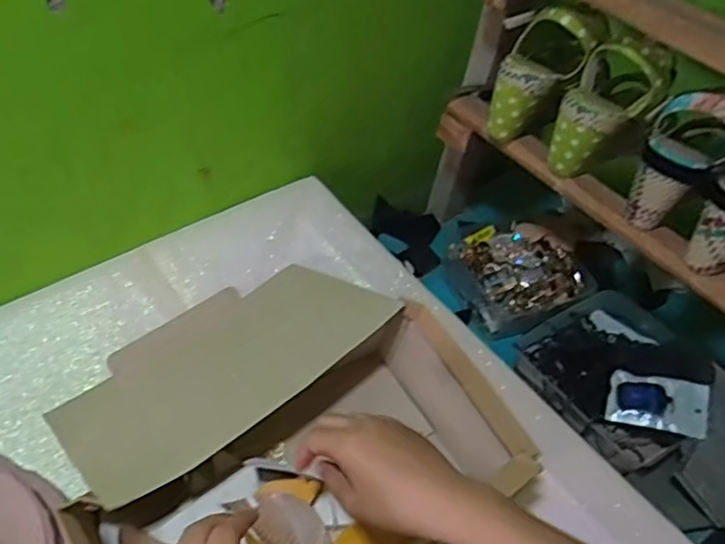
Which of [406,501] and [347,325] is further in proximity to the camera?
[347,325]

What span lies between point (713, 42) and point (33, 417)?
0.69 metres

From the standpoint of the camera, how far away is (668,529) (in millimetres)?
578

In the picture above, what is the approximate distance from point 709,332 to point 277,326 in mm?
635

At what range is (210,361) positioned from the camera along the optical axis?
61.5cm

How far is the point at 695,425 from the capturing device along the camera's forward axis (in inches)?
29.05

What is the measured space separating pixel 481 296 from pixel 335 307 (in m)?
0.30

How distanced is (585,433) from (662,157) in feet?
1.00

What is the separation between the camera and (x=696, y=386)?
2.470 ft

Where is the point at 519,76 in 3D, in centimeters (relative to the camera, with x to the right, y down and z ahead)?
(16.0, -20.3, 69.6)

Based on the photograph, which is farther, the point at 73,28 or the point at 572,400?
the point at 572,400

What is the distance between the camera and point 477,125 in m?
0.80

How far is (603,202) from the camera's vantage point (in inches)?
27.84

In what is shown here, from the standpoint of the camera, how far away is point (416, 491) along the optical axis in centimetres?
39.1

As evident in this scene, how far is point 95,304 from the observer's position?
2.196ft

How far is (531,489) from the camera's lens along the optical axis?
0.59m

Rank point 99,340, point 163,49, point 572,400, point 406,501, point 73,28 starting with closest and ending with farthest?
point 406,501 < point 73,28 < point 163,49 < point 99,340 < point 572,400

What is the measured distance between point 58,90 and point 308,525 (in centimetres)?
43.8

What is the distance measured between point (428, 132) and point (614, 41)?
1.004 ft

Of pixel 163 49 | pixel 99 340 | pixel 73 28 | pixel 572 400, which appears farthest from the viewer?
pixel 572 400

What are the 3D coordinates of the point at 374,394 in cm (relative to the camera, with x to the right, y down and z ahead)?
(1.0, 13.0, 66.7)

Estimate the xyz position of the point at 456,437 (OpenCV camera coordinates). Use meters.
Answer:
(0.086, 0.155, 0.597)

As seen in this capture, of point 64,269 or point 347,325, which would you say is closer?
point 347,325
